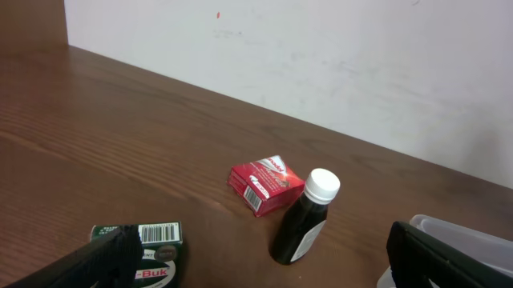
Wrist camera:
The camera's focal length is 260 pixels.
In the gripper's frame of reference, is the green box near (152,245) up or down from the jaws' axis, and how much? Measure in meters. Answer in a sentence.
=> The up/down offset of the green box near (152,245) from the tool axis, in the gripper frame, is 0.085 meters down.
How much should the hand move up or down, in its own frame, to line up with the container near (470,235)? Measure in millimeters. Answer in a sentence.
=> The TCP, moving up or down in the gripper's own frame to center on the container near (470,235), needs to go 121 millimeters down.
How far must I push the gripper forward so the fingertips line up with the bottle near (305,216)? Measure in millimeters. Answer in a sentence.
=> Measured along the approach axis, the fingertips are short of the bottle near (305,216) by 127 millimeters.
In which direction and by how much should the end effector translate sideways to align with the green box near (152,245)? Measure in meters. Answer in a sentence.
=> Centering the tool tip on the green box near (152,245) calls for a sideways translation of 0.081 meters to the left.
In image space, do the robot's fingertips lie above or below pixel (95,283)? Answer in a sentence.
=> In the image, the robot's fingertips are above pixel (95,283).
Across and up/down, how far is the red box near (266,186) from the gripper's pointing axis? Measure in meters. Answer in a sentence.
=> To center the red box near (266,186) on the tool axis, the gripper moves 0.010 meters to the right and 0.120 meters down.
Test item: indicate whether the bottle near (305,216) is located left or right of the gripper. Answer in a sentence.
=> Measured against the claw, the bottle near (305,216) lies right.
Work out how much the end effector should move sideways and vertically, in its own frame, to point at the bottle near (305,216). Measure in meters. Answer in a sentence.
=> To line the gripper up with the bottle near (305,216) in its own frame, it should move 0.047 meters to the right and 0.103 meters down.
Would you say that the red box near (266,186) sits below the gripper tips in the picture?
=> No.
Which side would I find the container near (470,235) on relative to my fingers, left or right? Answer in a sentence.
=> In this image, the container near (470,235) sits on the gripper's right.
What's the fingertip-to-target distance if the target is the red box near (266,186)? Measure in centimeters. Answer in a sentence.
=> Measured at the fingertips, my distance to the red box near (266,186) is 23.6 centimeters.
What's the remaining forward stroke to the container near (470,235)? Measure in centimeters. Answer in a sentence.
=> The forward offset of the container near (470,235) from the gripper's fingertips along the gripper's pointing direction is 11.9 centimeters.
